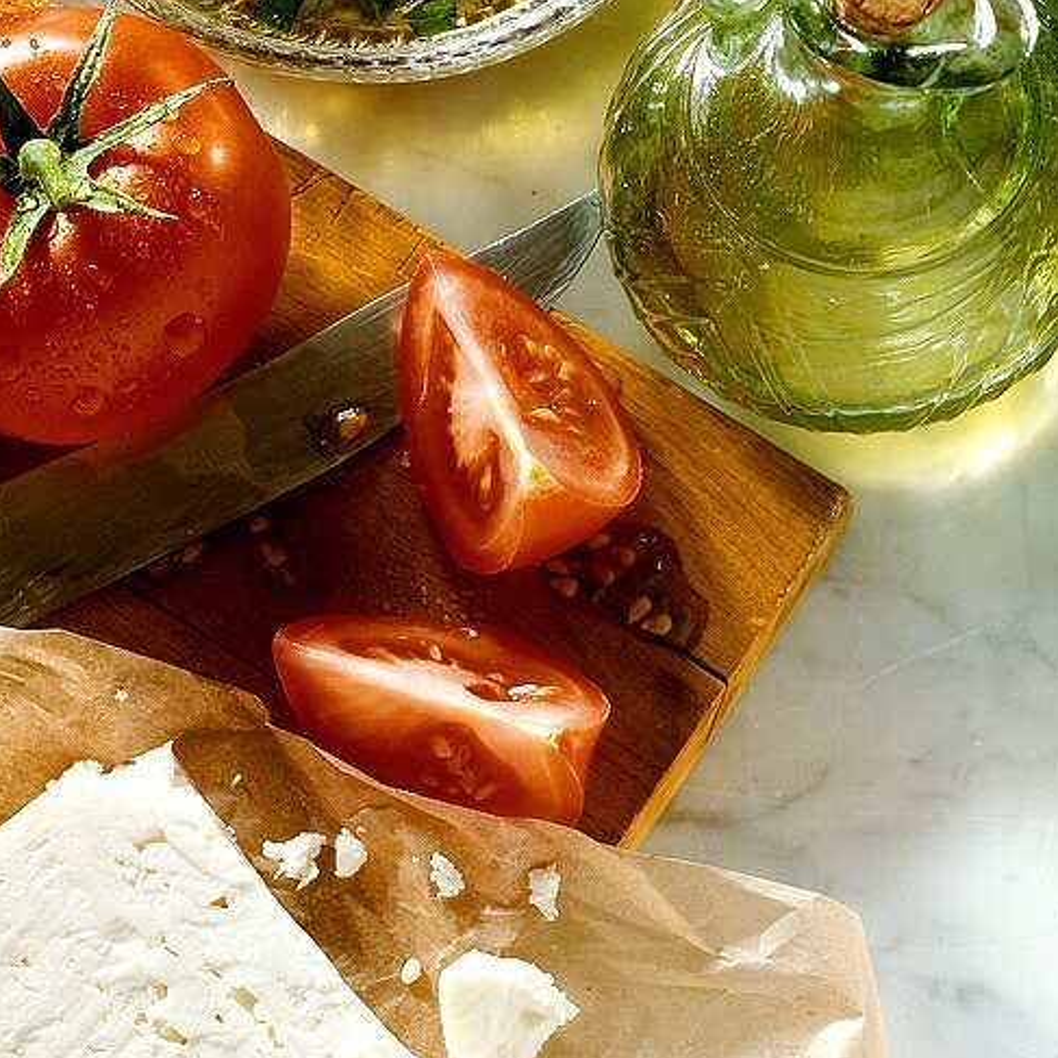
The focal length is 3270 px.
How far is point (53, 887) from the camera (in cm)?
52.2
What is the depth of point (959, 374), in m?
0.54
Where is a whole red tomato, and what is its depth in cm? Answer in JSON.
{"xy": [79, 266], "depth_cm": 50.2}
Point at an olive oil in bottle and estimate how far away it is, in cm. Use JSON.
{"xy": [854, 172], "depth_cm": 50.6}
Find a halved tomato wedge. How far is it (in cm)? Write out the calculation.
Pixel: (446, 711)
Opposite edges: (272, 655), (592, 757)
Size in the image = √((592 - 272)² + (757 - 655)²) = 336 px
Real size ≈ 5.5 cm
Distance from the camera = focal length × real size / size in the image = 3270 × 5.5 / 336 = 53.5 cm
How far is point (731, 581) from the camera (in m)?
0.56
